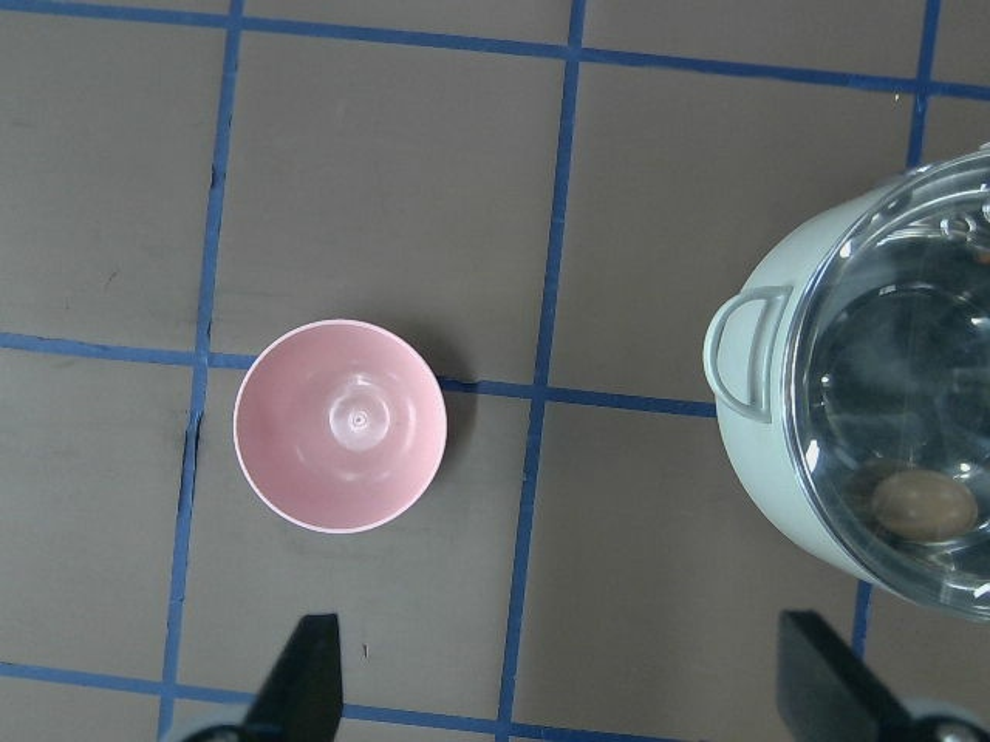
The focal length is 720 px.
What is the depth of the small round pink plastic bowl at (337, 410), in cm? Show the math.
Real size ≈ 13.4 cm
Edge pixels: (340, 320), (340, 532)
Size in the image = 532 − 320 = 212 px
Distance from the camera = focal length × real size / size in the image = 720 × 13.4 / 212 = 45.5 cm
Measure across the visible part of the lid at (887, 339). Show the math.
Real size ≈ 20.5 cm
Edge pixels: (887, 192), (887, 585)
Size in the image = 585 − 192 = 393 px
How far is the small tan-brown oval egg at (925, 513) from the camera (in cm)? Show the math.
Real size ≈ 4.4 cm
Edge pixels: (925, 470), (925, 540)
Size in the image = 540 − 470 = 70 px
Distance from the camera = focal length × real size / size in the image = 720 × 4.4 / 70 = 45.3 cm
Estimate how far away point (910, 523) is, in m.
0.434
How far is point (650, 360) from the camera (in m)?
0.500
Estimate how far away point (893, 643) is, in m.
0.496
